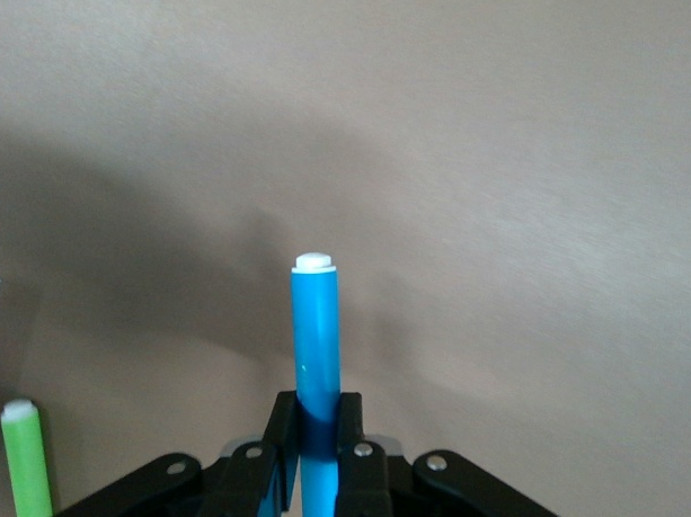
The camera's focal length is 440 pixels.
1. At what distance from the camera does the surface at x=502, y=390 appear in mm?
213
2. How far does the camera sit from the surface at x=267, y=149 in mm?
203
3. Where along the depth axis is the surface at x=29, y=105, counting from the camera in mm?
208
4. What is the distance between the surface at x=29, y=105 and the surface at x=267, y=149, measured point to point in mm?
118
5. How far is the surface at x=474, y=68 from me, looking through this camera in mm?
190
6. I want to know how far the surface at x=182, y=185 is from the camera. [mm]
209
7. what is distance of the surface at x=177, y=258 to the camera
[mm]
215
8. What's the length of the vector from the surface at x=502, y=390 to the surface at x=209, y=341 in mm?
148
